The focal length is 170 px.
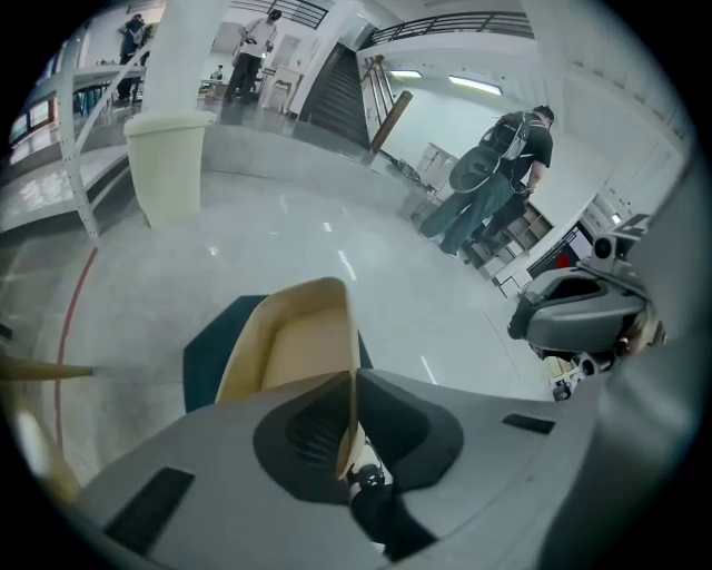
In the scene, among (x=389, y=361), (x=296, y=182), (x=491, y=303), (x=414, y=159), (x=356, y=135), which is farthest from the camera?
(x=414, y=159)

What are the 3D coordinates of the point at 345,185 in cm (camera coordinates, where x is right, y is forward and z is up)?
(-8.7, 121.0, 77.3)

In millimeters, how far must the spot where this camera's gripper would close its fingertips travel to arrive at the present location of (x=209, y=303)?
522

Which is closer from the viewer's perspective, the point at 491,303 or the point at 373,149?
the point at 491,303

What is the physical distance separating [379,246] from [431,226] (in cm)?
87.1

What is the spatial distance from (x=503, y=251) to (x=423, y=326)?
7.083ft

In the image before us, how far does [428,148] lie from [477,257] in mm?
2200

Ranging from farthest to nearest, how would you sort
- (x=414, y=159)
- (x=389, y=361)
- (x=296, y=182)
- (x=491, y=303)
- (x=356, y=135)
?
(x=414, y=159)
(x=356, y=135)
(x=491, y=303)
(x=296, y=182)
(x=389, y=361)

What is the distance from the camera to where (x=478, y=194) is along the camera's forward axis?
1.191 meters

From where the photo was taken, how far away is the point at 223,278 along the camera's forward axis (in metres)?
0.458

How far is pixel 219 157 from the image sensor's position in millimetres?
680

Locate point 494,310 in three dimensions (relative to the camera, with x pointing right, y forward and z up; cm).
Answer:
(157.8, 158.7, -30.8)

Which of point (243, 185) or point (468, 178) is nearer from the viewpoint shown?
point (243, 185)

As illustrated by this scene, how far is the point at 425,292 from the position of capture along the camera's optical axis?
1.007 meters

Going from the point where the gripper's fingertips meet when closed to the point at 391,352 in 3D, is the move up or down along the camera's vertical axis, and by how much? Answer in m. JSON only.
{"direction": "down", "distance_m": 0.215}

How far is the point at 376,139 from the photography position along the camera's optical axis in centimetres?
241.2

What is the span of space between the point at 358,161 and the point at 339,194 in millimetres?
294

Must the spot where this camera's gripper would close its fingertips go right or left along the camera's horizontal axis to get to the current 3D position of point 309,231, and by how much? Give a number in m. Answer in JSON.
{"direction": "left", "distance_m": 0.244}

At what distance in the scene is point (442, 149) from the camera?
2309 mm

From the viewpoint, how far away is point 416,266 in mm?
1158

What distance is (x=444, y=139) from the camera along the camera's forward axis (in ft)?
8.585

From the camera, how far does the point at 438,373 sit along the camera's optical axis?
2.171 ft

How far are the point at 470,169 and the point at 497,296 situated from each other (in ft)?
6.060

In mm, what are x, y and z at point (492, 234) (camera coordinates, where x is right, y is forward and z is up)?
(1689, 1706, 609)

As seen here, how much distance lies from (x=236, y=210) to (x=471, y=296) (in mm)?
1862

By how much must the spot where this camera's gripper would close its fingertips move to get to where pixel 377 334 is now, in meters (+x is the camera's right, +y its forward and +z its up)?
(0.075, 0.523, -0.147)
